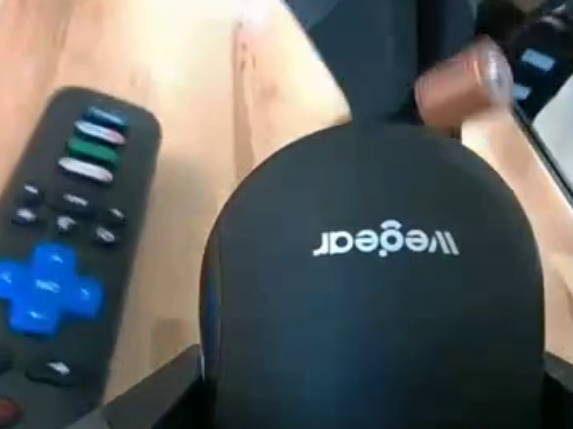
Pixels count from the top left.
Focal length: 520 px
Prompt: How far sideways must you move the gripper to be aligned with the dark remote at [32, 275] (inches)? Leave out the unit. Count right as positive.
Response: -3.3

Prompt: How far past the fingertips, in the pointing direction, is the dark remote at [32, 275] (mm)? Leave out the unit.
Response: 34

